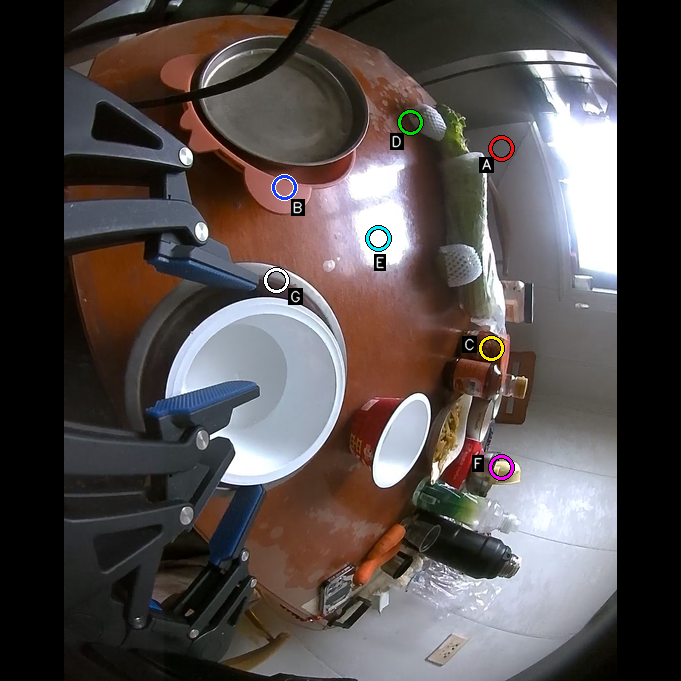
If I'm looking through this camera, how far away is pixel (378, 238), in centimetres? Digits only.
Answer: 26.7
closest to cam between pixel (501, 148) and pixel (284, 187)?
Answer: pixel (284, 187)
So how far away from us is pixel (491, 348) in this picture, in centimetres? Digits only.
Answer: 39.9
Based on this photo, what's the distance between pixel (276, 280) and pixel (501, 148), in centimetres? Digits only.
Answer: 143.6
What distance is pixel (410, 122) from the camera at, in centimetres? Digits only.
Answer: 29.6
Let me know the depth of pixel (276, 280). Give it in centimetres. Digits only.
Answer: 14.6
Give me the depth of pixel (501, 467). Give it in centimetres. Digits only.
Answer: 39.4
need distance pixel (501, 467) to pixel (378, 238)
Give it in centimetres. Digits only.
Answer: 50.4
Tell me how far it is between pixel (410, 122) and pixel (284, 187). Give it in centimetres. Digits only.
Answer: 34.0
